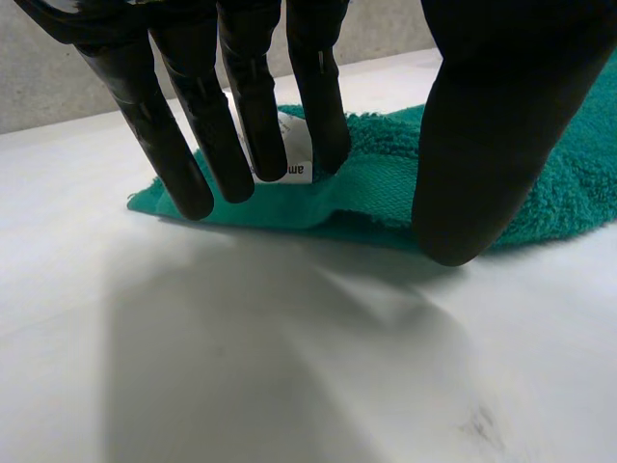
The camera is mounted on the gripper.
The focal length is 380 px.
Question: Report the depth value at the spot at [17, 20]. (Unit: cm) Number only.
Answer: 50.5

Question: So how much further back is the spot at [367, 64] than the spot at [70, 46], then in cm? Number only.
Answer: 18.4

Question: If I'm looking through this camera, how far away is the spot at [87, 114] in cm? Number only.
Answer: 58.3

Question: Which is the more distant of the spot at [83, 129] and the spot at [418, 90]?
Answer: spot at [83, 129]

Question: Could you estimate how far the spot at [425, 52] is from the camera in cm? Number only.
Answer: 80.3

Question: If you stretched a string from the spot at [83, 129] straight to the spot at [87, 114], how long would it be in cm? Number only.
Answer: 9.2

